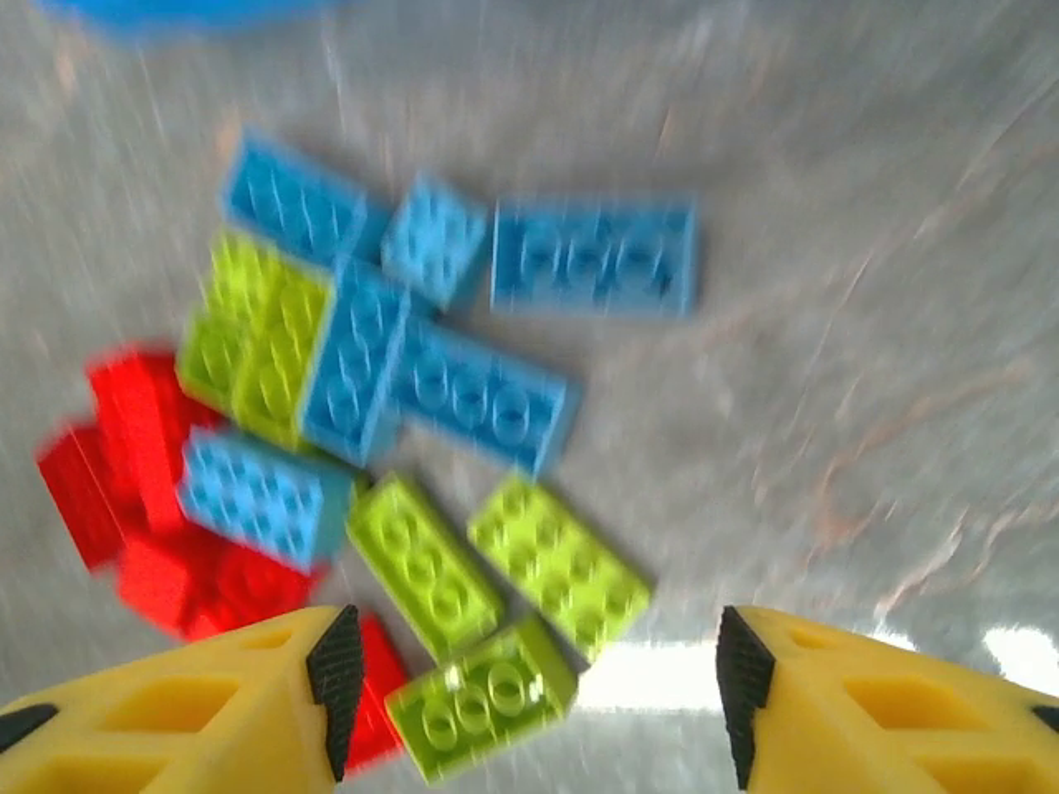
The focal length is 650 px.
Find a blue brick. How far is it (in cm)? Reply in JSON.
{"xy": [575, 255], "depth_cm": 20.5}
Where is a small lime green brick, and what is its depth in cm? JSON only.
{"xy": [427, 574], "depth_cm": 24.4}
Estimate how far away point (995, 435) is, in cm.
18.4
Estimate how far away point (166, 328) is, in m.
0.299
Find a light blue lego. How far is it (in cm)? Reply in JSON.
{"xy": [436, 239], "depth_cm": 22.4}
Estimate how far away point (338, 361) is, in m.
0.240
